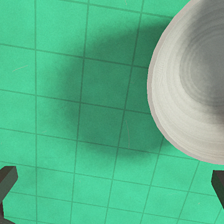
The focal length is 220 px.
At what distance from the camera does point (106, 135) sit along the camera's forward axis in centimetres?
21.4

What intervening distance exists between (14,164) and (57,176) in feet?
0.15

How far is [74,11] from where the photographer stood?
173mm

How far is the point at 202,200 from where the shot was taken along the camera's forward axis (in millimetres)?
235

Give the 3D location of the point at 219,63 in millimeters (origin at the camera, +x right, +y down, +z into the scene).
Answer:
(85, -38, 173)

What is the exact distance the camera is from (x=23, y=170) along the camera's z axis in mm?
241

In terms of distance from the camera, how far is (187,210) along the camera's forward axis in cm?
24.3

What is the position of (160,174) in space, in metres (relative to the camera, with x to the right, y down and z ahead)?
(0.050, 0.064, 0.227)

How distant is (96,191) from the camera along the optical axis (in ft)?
0.80

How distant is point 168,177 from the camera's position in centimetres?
22.7

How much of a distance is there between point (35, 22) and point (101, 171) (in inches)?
5.96

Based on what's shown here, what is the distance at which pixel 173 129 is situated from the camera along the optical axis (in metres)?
0.16

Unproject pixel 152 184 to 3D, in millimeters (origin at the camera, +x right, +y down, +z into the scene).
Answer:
(42, 76, 233)

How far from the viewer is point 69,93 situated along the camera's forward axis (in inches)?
7.89
